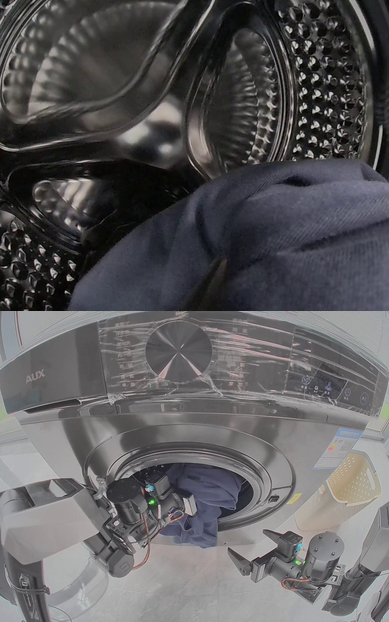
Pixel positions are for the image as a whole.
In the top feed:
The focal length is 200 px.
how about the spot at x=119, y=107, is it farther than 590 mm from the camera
No
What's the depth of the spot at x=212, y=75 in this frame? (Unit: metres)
Its depth is about 0.275 m.
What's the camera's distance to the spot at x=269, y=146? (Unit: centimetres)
That's 37.4 cm.
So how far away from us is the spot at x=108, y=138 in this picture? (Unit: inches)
Roughly 10.1 in from the viewpoint.
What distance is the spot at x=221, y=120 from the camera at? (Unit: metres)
The spot at x=221, y=120 sits about 0.314 m away.
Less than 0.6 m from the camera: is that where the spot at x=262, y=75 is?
Yes
